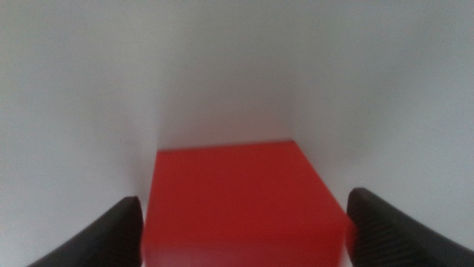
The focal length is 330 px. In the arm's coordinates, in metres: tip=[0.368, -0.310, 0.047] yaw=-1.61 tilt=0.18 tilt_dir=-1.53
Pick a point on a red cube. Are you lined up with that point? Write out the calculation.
Red cube: pixel (241, 204)
Spot straight below the gripper: (251, 215)
Error right in the picture ~ -0.006 m
Error up in the picture ~ 0.015 m
Picture right, in the arm's axes = (cos(yaw), sin(yaw)) = (cos(-1.61), sin(-1.61)) = (-0.039, -0.999)
Picture up, in the arm's axes = (-sin(yaw), cos(yaw)) = (0.999, -0.039)
Move = error right * picture right + error up * picture up = -0.006 * (-0.039, -0.999) + 0.015 * (0.999, -0.039) = (0.015, 0.005) m
New position = tip + move = (0.368, -0.310) + (0.015, 0.005) = (0.383, -0.305) m
Length of the move = sqrt(0.015**2 + 0.005**2) = 0.016 m
Lined up (within 0.02 m)? 0.016 < 0.02, so yes
